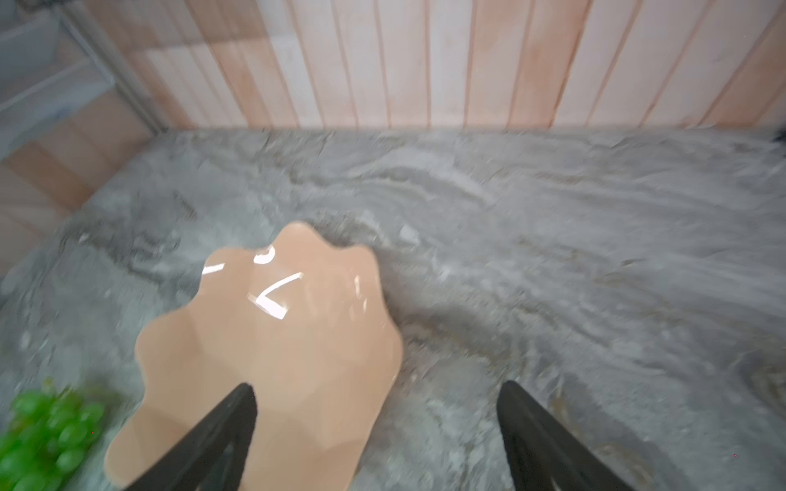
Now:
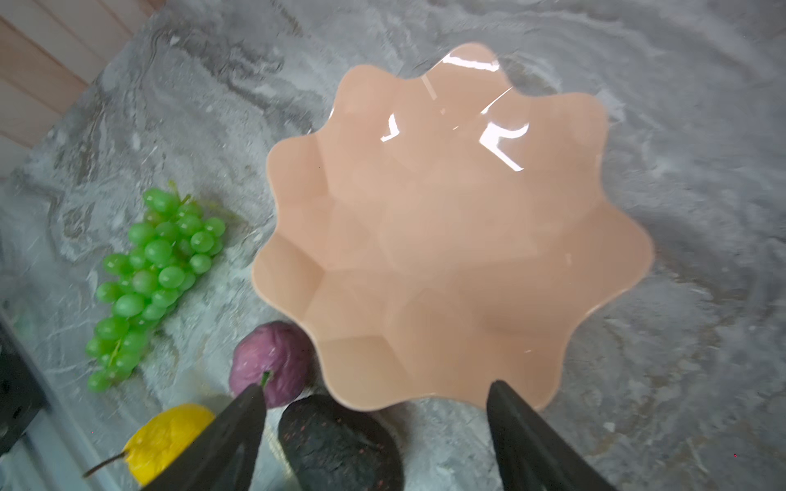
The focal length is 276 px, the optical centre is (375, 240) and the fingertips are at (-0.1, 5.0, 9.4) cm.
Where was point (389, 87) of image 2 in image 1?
[244, 259]
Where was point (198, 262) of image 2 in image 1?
[66, 459]
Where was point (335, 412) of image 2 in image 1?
out of view
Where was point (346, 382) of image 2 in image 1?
out of view
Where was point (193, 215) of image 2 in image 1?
[67, 408]
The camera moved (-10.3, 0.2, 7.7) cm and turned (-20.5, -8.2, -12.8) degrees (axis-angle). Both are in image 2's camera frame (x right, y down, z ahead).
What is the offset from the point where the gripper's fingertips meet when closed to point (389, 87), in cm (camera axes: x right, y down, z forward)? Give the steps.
In image 1: (244, 259)
Lens distortion: small
Corrected for the turn = (244, 259) rotated by (20.5, 8.2, 12.8) degrees = (294, 134)
Parallax in x = 294 - 389 = -95 px
Pixels from centre = 294 - 375 = -81 px
Depth = (focal length * move right - pixels from centre * move ahead) / parallax = (276 * (-10.3) - (-81) * 7.7) / (-95) = (-2842.8 - (-623.7)) / (-95) = -2219.1 / (-95) = 23.4 cm
Right of the camera: about 1.2 cm
Down from the camera: about -12.2 cm
From the fingertips = (right, down, depth) - fingertips = (1.2, -12.2, 23.4) - (-0.1, 5.0, 9.4) = (1.3, -17.2, 14.0) cm
Between the fingers? no
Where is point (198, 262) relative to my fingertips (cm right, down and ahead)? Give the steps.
In image 1: (66, 459)
Lens distortion: small
Corrected for the turn = (66, 459) rotated by (20.5, 8.2, 12.8) degrees = (155, 266)
Parallax in x = 155 - 198 = -43 px
Pixels from centre = 155 - 375 = -220 px
Depth = (focal length * move right - pixels from centre * move ahead) / parallax = (276 * (-10.3) - (-220) * 7.7) / (-43) = (-2842.8 - (-1694)) / (-43) = -1148.8 / (-43) = 26.7 cm
Right of the camera = (x - centre x) * depth / focal length = (198 - 375) * 26.7 / 276 = -17.1 cm
Down from the camera = (y - centre y) * depth / focal length = (262 - 240) * 26.7 / 276 = 2.1 cm
From the fingertips = (right, down, depth) - fingertips = (-17.1, 2.1, 26.7) - (-0.1, 5.0, 9.4) = (-17.0, -2.9, 17.3) cm
Between the fingers? no
